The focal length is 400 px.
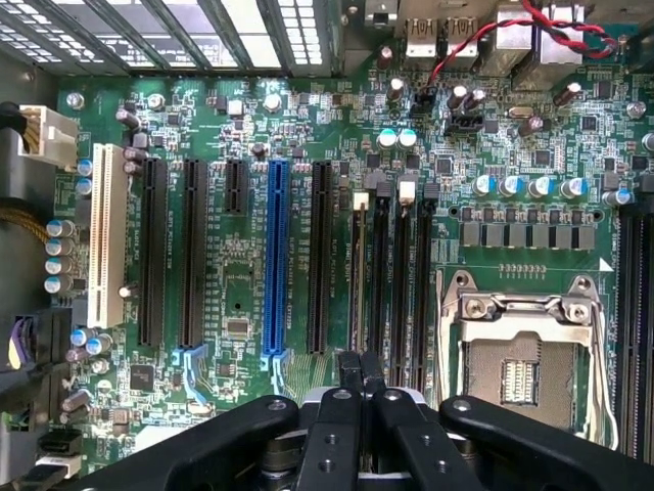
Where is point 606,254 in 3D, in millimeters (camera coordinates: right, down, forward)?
(131, 2, 186)

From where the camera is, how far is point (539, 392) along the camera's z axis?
186mm

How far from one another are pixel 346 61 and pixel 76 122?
138 mm

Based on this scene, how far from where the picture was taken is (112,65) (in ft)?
0.622

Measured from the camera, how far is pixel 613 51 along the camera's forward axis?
18.5 cm

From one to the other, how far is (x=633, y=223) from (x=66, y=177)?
0.272 m

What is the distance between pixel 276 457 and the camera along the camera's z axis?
0.097 m

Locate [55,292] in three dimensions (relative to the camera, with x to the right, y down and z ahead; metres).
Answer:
(-0.130, 0.020, 0.191)

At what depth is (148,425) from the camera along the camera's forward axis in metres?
0.198

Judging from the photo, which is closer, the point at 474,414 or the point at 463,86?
the point at 474,414

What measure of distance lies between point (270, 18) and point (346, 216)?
8.8 cm

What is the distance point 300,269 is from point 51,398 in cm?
13.2

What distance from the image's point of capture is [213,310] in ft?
0.645

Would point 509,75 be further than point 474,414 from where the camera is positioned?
Yes

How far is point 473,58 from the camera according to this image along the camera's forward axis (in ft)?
0.581

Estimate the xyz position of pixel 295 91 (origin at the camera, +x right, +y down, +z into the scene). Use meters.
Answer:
(-0.015, -0.077, 0.195)

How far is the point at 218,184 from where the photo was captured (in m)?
0.197

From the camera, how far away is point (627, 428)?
0.600 feet

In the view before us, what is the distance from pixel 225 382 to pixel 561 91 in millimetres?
208

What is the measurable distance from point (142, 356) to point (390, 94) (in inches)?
6.87
